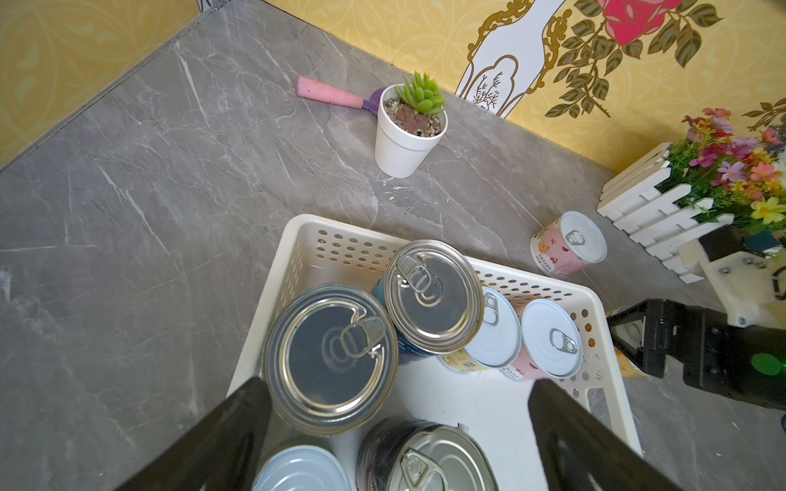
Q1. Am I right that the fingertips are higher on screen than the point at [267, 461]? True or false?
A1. True.

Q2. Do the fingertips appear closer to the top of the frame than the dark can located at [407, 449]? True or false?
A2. True.

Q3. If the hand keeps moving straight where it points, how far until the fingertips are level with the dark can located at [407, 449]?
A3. About 3.3 centimetres.

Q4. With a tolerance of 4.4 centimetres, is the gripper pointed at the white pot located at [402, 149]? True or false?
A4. True.

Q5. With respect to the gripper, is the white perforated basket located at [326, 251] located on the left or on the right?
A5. Left.

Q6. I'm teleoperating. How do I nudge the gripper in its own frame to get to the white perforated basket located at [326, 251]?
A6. Left 7.1 centimetres; down 5.1 centimetres; forward 18.5 centimetres.

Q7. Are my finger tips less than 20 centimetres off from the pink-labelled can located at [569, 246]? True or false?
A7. False.

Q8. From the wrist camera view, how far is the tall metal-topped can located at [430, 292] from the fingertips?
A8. About 12.5 centimetres.

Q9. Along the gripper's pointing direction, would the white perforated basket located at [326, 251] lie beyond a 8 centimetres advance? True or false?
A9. True.

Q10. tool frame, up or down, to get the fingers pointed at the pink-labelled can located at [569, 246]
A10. Down.

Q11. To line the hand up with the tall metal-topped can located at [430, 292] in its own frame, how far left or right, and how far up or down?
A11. Right 2.8 centimetres; down 4.6 centimetres.

